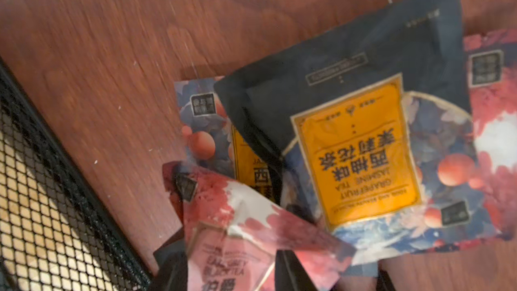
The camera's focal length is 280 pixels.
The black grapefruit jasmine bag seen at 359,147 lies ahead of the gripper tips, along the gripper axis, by 0.018 m.
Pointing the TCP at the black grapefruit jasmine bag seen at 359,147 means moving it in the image up.
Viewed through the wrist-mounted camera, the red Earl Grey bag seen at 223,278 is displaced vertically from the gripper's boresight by 0.003 m down.
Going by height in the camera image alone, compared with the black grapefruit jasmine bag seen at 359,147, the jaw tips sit lower.
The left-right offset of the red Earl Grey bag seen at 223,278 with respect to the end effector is 0.005 m left.
